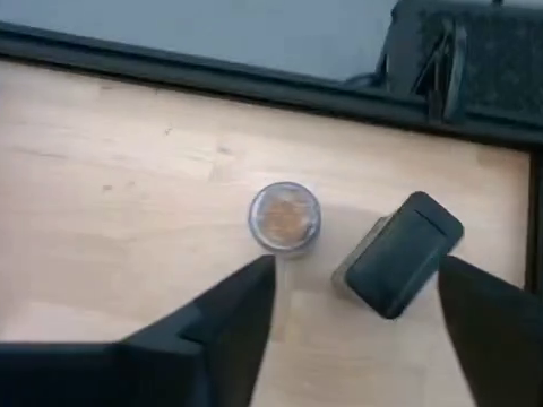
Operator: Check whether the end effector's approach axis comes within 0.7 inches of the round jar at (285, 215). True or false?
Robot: False
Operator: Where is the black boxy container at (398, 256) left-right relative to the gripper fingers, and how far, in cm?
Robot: 2.4 centimetres to the right
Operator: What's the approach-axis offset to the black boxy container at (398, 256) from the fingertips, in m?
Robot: About 0.052 metres
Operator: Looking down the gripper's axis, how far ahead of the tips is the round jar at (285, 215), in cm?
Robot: About 8.2 centimetres
